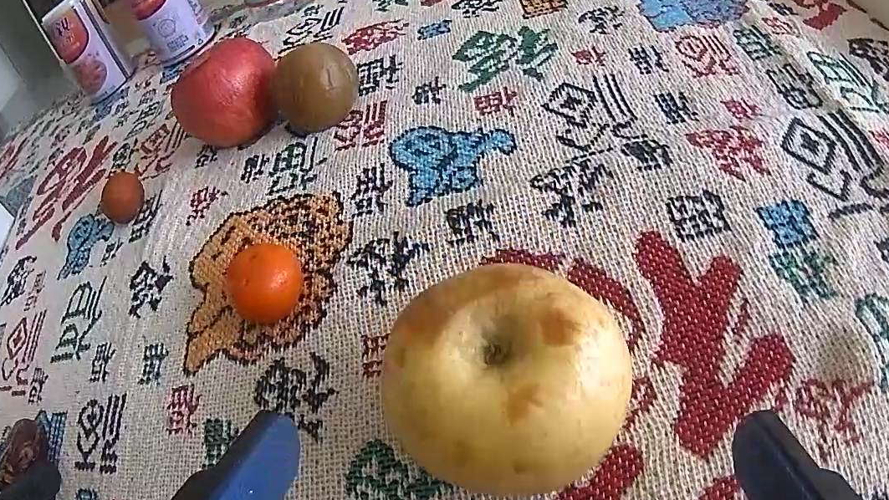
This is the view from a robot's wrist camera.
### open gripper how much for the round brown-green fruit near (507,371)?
6.3 cm.

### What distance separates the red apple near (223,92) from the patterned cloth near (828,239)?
30.2 cm.

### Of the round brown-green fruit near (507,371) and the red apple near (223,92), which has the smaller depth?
The round brown-green fruit.

